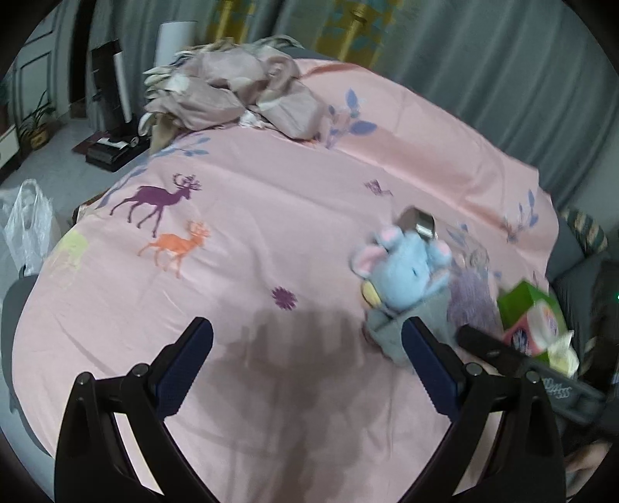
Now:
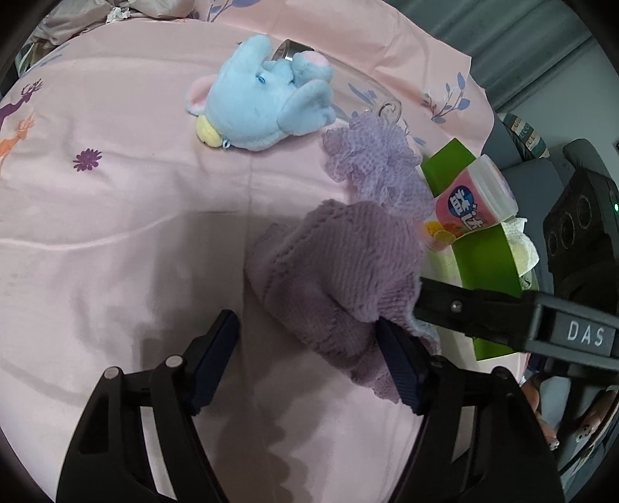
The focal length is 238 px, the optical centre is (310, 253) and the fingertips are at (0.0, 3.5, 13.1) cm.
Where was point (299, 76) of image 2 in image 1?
[432, 260]
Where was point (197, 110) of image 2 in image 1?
[362, 273]
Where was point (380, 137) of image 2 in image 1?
[475, 292]
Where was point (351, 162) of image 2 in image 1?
[462, 310]
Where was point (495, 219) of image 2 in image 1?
[540, 351]
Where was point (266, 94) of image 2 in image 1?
[417, 283]
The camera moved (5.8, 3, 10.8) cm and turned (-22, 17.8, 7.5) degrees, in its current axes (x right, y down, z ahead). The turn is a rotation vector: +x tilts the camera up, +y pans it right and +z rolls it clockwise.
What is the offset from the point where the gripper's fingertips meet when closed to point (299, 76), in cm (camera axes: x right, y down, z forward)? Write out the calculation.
In image 1: (432, 260)
Lens distortion: too large to triangulate
Depth by eye ≈ 13.5 cm
Right of the camera ≈ -0.8 cm
Down from the camera ≈ -12.6 cm
Offset = (right, down, depth) − fingertips = (-0.8, -12.6, 13.5) − (0.0, 3.5, 13.1) = (-0.8, -16.1, 0.4) cm
If I closed now, would that point be between the fingertips? no
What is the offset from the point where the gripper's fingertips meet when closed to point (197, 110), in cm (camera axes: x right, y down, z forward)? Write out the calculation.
In image 1: (362, 273)
Lens distortion: too large to triangulate
Depth by eye ≈ 14.4 cm
Right of the camera ≈ -8.8 cm
Down from the camera ≈ -11.0 cm
Offset = (right, down, depth) − fingertips = (-8.8, -11.0, 14.4) − (0.0, 3.5, 13.1) = (-8.8, -14.5, 1.3) cm
If I closed now, would that point be between the fingertips? no
